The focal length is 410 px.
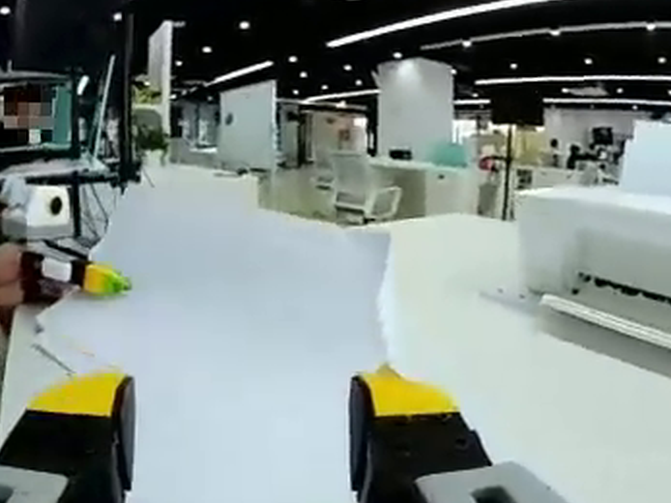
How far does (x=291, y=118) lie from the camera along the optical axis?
529.9cm

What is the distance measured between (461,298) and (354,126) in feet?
17.695

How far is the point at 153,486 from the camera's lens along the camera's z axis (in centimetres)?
19.7

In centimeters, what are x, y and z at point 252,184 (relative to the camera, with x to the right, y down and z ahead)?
(-46.4, -37.4, 223.1)

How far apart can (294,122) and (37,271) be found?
17.236 ft

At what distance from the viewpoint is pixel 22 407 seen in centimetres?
22.5

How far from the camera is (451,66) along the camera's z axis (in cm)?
593.8

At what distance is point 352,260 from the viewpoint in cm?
37.0

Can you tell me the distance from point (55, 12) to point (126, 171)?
1.646 feet

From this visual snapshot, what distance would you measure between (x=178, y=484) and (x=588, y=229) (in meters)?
0.498

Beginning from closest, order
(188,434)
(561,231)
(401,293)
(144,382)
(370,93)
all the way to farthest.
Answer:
(188,434) < (144,382) < (561,231) < (401,293) < (370,93)

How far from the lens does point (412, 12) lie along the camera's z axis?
14.269 ft

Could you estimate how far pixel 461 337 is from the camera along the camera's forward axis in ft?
1.426

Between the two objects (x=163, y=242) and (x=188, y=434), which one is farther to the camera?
(x=163, y=242)

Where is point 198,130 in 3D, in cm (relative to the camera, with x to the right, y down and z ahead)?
(-174.9, -155.7, 487.6)

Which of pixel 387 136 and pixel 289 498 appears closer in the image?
pixel 289 498

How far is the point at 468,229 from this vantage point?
1.029 m

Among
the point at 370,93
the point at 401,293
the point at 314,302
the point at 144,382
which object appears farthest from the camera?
the point at 370,93

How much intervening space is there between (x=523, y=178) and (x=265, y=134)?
12.827 ft

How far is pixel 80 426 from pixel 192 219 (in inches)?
13.42

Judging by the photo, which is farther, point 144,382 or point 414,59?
point 414,59

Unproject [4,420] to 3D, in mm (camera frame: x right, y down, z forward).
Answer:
(-224, 136, 203)

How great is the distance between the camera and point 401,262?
71.8cm
